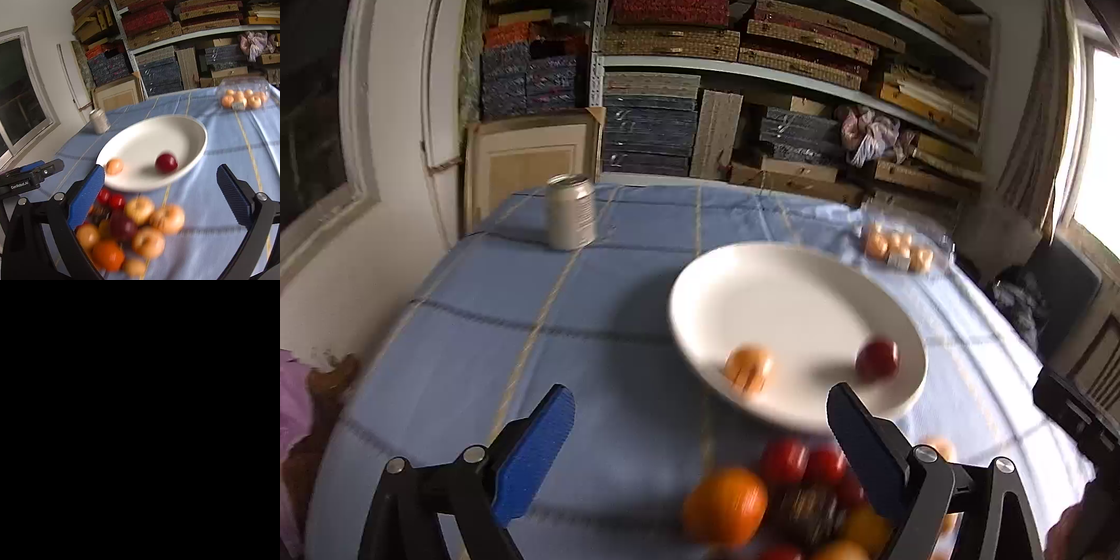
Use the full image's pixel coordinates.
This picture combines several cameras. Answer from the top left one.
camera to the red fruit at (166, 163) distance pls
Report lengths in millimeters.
That's 250 millimeters.
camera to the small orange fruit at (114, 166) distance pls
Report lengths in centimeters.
Close to 29.0 centimeters.
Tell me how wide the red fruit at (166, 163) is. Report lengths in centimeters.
Looks like 4.1 centimeters.
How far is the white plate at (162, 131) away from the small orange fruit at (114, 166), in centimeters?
roughly 17.0 centimeters
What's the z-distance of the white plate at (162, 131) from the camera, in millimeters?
It's roughly 408 millimeters from the lens.
